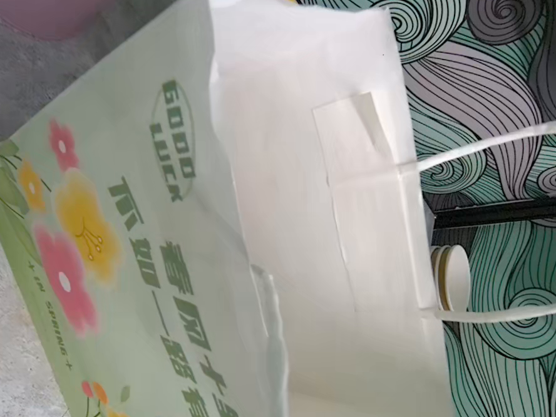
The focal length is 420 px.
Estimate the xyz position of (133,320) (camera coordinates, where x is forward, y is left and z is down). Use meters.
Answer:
(0.188, 0.067, 0.049)

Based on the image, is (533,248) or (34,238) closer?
(34,238)

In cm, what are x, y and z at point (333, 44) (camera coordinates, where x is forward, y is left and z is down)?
(18.1, -2.2, -5.9)

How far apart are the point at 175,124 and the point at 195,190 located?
0.060ft

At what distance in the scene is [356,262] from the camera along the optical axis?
0.22 meters

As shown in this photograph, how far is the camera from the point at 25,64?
0.34 metres

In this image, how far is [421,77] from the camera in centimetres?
74.9

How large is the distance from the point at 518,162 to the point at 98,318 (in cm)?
85.5

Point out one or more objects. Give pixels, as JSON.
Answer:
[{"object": "floral bag", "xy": [324, 217]}]

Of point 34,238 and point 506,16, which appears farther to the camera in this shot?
point 506,16

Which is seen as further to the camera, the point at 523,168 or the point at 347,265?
the point at 523,168

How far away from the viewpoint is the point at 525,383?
0.77 metres

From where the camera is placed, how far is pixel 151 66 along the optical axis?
0.13 metres

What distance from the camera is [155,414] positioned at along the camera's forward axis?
203 millimetres

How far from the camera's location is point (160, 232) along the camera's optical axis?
0.493ft

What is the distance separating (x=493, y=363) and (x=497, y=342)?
0.04 m

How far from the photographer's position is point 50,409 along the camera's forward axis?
30.6 cm

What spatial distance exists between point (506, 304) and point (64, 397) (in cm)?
84.8
